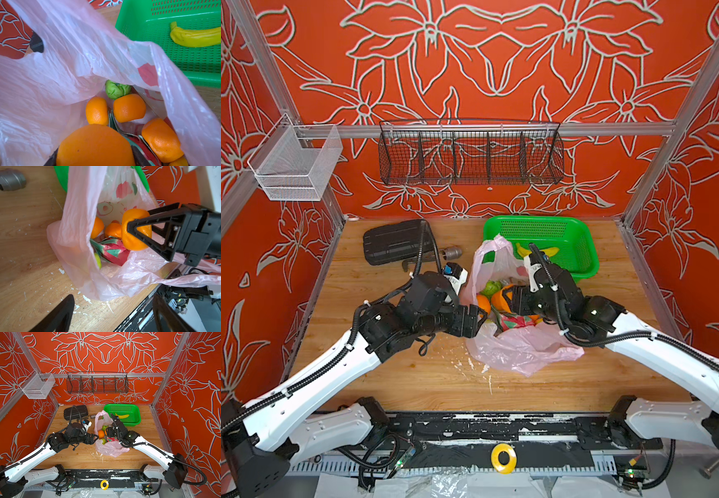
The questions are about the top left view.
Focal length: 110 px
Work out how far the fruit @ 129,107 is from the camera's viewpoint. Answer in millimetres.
Approx. 248 mm
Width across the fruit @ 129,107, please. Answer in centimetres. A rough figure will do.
Approx. 8 cm
